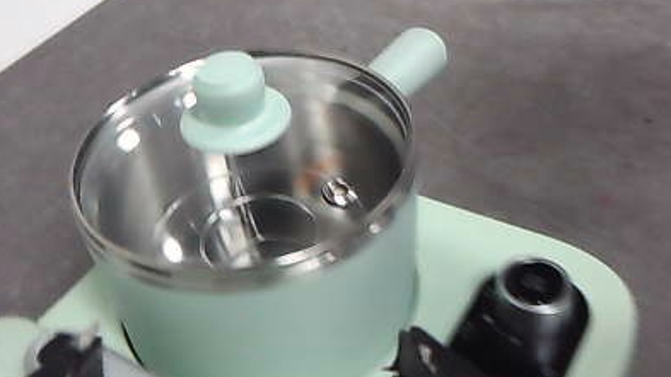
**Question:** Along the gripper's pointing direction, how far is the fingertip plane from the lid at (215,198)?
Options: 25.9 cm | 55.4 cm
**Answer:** 25.9 cm

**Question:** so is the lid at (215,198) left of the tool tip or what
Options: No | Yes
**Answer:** Yes

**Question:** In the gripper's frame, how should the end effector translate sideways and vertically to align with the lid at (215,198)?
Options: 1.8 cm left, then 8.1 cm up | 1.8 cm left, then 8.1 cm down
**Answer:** 1.8 cm left, then 8.1 cm down

